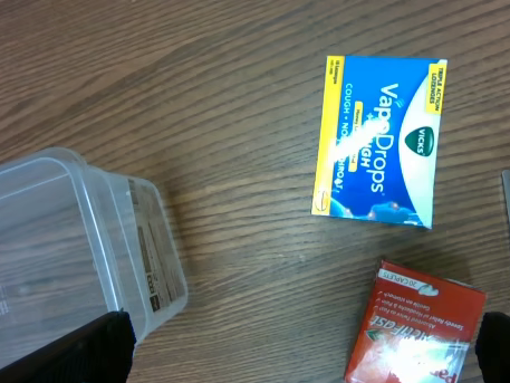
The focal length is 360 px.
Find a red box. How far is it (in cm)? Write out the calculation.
Location: (423, 312)
Edge pixels: (364, 321), (465, 353)
Span in pixels = √((465 − 364)² + (353 − 321)²) = 106 px
Physical span ≈ 6.6 cm
Depth = focal length × physical span ÷ span in pixels = 360 × 6.6 ÷ 106 = 22.4 cm
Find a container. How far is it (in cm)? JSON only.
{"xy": [61, 250], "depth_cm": 31.1}
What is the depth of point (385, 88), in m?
0.24
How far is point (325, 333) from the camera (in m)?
0.28
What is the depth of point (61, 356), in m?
0.07
